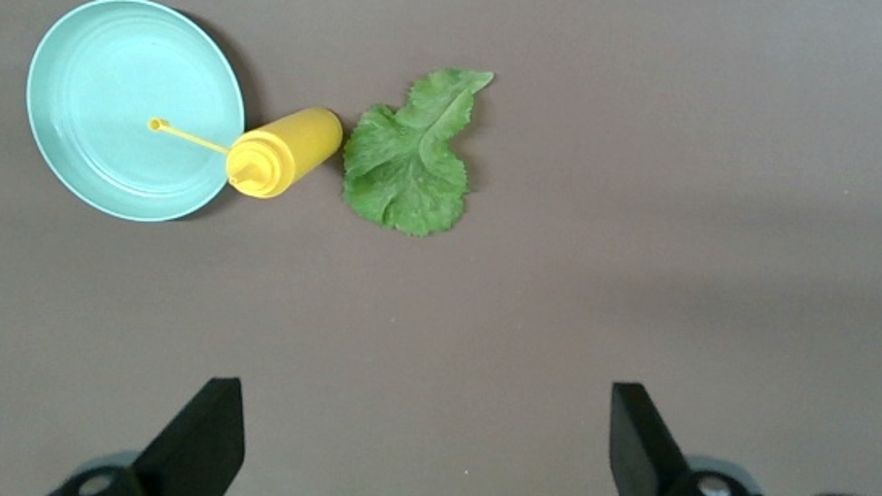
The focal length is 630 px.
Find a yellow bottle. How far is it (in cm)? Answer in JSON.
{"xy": [273, 154], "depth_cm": 41.8}
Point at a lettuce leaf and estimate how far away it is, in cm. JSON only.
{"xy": [407, 183], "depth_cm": 56.0}
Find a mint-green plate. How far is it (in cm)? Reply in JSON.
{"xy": [123, 62], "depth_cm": 55.7}
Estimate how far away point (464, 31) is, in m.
0.536
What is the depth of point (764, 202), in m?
0.551
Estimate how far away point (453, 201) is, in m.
0.560
